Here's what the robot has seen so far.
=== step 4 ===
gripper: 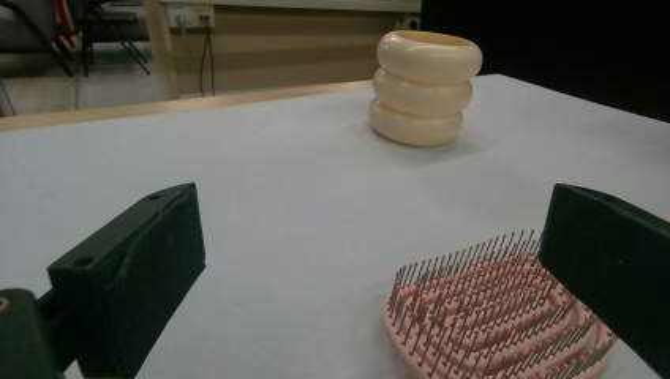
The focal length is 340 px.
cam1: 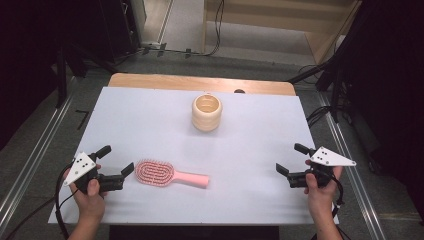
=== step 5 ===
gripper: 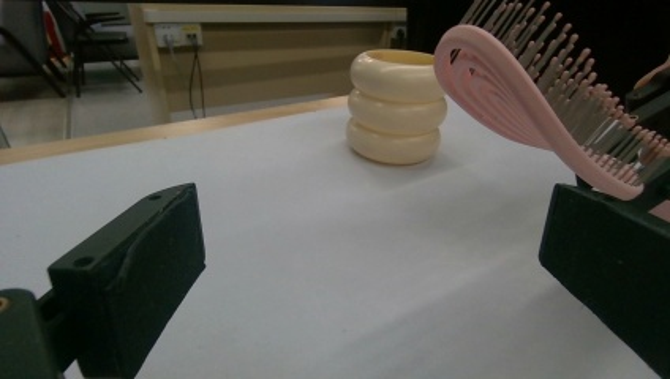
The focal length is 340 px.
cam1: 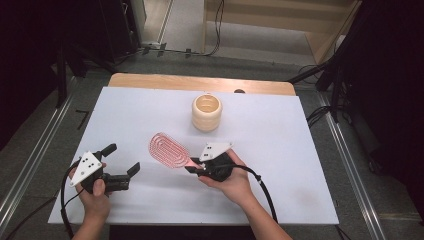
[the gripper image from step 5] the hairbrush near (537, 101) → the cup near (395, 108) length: 21 cm
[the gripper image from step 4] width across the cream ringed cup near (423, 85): 10 cm
